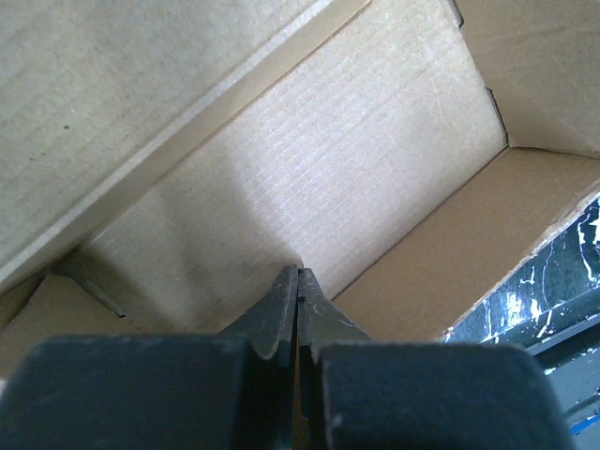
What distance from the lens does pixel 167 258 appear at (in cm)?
13.7

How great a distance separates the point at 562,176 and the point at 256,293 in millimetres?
127

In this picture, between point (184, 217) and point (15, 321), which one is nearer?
point (15, 321)

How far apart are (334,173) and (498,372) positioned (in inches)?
4.70

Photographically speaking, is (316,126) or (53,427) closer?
(53,427)

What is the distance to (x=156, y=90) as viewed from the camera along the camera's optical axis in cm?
9.3

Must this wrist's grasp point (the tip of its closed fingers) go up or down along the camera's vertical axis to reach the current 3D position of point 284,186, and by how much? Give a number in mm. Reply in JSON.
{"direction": "up", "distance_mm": 36}

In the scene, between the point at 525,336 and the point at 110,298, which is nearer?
the point at 110,298

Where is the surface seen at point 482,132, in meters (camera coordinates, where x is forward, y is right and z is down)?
(0.160, 0.080, -0.042)

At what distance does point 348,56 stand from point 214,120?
0.056 metres

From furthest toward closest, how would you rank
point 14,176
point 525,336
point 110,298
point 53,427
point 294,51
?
point 525,336
point 110,298
point 294,51
point 14,176
point 53,427

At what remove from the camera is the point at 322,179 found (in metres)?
0.146

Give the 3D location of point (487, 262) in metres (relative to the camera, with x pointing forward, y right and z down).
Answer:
(0.131, 0.067, 0.012)

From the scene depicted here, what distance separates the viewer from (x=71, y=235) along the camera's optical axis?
0.107 m

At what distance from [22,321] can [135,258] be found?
40mm

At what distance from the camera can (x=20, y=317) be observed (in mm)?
101

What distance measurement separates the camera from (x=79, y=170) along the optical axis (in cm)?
9.5

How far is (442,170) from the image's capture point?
16.0 cm

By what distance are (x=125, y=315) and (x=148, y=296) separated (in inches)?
0.45

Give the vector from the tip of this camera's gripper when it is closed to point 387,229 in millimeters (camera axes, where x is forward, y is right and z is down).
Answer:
(12, 40, -19)

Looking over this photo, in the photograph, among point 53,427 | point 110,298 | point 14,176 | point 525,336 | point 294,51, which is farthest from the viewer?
point 525,336

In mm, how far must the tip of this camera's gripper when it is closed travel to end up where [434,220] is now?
66

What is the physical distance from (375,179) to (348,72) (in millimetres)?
43

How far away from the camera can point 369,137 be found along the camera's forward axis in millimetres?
146

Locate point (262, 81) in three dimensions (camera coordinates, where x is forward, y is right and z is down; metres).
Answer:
(0.117, -0.012, -0.047)

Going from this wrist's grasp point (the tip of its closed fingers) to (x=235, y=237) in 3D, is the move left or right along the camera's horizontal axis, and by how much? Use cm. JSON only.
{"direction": "left", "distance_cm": 2.4}

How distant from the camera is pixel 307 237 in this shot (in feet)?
0.496
